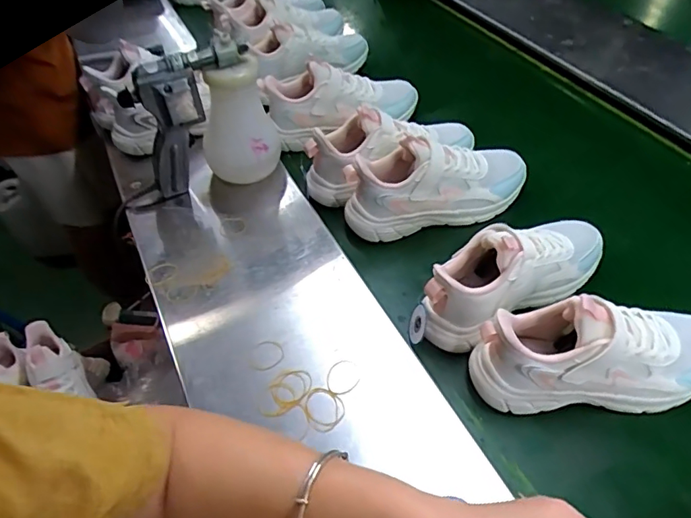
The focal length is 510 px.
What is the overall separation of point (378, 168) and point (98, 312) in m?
0.967

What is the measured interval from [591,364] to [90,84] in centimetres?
73.8

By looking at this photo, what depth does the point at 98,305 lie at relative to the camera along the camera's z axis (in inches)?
51.02

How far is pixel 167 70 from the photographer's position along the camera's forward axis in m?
0.576

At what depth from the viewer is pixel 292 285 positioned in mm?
602

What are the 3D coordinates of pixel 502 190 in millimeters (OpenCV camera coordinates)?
(213, -93, 688)

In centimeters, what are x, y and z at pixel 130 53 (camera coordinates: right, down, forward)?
(-31.7, -30.4, 74.7)

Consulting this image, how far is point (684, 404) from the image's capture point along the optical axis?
0.519 metres

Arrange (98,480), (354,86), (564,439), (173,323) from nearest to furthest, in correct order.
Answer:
1. (98,480)
2. (564,439)
3. (173,323)
4. (354,86)

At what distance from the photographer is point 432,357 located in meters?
0.569

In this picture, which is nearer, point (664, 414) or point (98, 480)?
point (98, 480)

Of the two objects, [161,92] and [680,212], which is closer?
[161,92]

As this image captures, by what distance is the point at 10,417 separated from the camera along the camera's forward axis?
0.265 m

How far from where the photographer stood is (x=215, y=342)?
0.565m

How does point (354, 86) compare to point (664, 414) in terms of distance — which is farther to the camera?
point (354, 86)

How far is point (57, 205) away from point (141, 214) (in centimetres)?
47.3

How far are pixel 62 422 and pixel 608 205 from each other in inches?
27.60

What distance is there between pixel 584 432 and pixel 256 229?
45.0 cm

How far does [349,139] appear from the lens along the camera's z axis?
2.326ft

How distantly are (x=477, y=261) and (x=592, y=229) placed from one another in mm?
150

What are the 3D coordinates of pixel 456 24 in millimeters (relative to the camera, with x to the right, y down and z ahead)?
(231, -488, 1053)

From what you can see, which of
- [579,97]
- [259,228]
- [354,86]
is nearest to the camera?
[259,228]

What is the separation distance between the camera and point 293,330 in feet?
1.865
